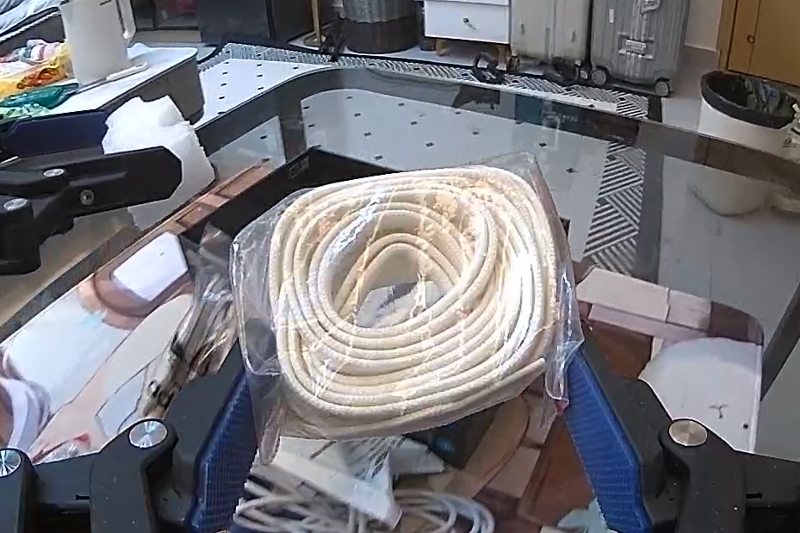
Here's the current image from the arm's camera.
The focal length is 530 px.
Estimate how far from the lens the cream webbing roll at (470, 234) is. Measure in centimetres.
12.6

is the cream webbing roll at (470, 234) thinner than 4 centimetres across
no

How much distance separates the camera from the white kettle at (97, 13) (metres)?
0.975

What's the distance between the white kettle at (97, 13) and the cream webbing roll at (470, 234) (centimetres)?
119.8

